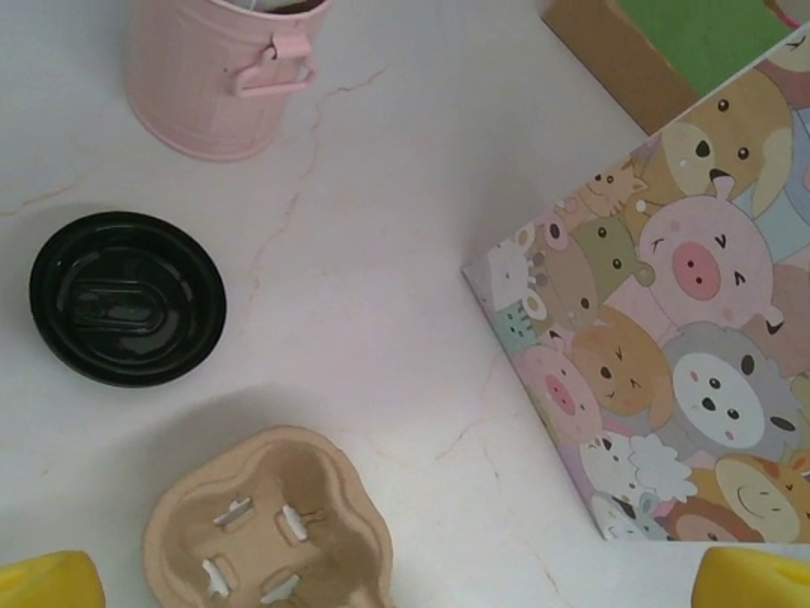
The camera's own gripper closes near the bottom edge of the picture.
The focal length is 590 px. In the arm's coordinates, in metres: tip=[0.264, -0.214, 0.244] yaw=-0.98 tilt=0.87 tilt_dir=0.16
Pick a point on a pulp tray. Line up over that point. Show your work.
Pulp tray: at (310, 587)
Spot straight below the gripper: (198, 565)
Error right in the picture ≈ 0.056 m
Error up in the picture ≈ -0.011 m
Picture right, in the arm's axes = (cos(yaw), sin(yaw)) = (cos(-0.98), sin(-0.98)) = (0.557, -0.830)
Picture up, in the arm's axes = (-sin(yaw), cos(yaw)) = (0.830, 0.557)
Move = error right × picture right + error up × picture up = 0.056 × (0.557, -0.830) + (-0.011) × (0.830, 0.557) = (0.022, -0.053) m
New position = tip + move = (0.264, -0.214) + (0.022, -0.053) = (0.286, -0.267) m
Distance to move = √(0.022² + (-0.053)²) = 0.057 m
Lined up before moving (within 0.02 m)? 0.057 ≥ 0.02, so no
